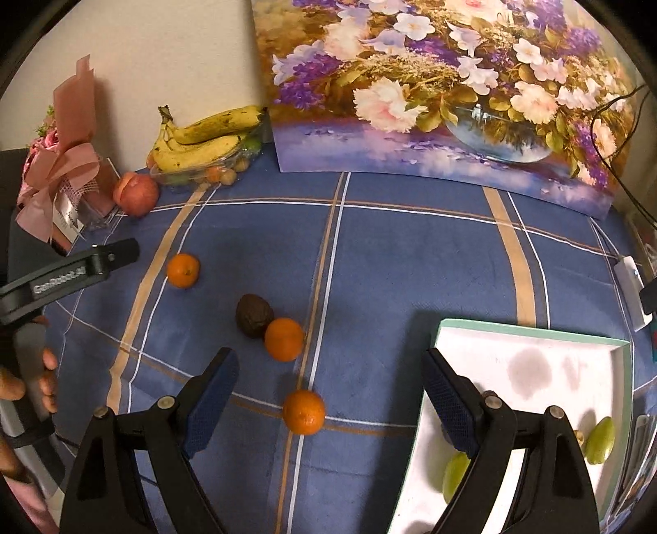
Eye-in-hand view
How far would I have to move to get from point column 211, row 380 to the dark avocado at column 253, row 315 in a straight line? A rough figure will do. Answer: 128 mm.
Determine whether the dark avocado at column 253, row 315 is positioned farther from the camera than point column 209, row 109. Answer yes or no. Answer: No.
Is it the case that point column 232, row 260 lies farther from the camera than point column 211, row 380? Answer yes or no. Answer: Yes.
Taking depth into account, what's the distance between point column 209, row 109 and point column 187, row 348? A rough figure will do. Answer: 397 mm.
